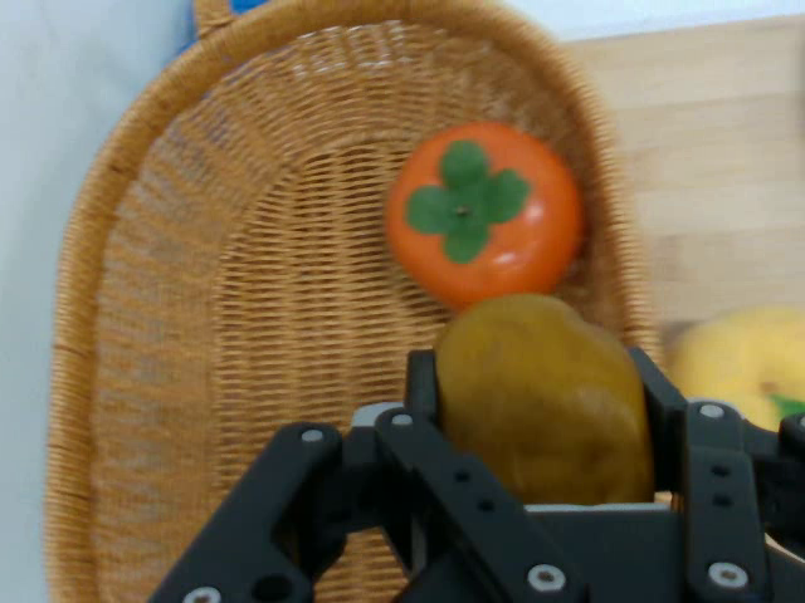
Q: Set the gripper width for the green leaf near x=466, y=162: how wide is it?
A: ~2.0 centimetres
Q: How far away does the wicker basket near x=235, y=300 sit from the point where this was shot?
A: ~41.3 centimetres
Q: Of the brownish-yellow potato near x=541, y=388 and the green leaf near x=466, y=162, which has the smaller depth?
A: the brownish-yellow potato
